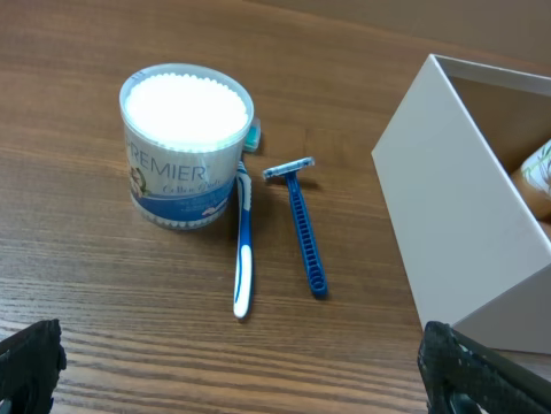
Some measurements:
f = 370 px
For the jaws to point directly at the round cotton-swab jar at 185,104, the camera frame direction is up.
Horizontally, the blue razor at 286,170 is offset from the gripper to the right.
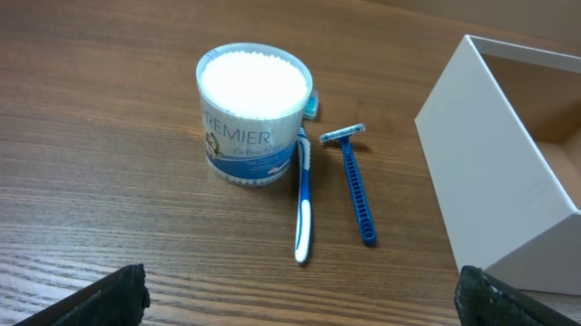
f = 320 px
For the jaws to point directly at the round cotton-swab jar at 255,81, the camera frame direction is up.
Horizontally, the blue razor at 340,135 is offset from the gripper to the right.
